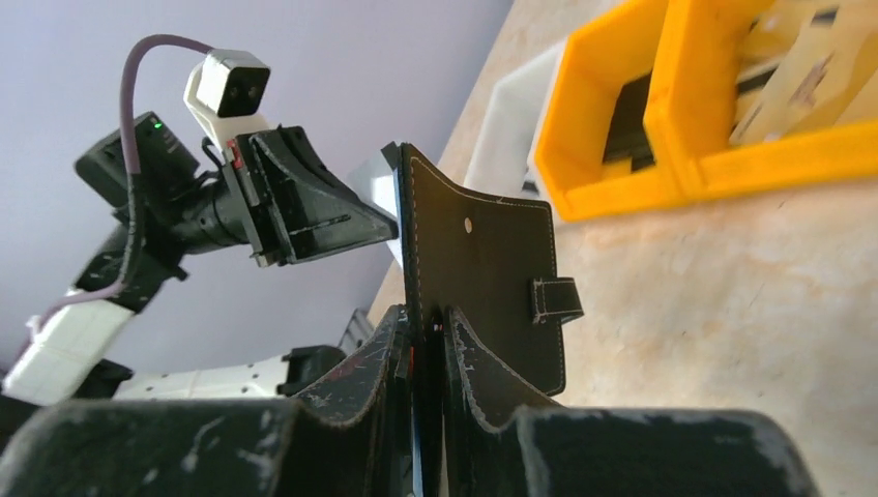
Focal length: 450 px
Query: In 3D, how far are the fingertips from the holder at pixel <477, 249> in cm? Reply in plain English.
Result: That's about 4.3 cm.
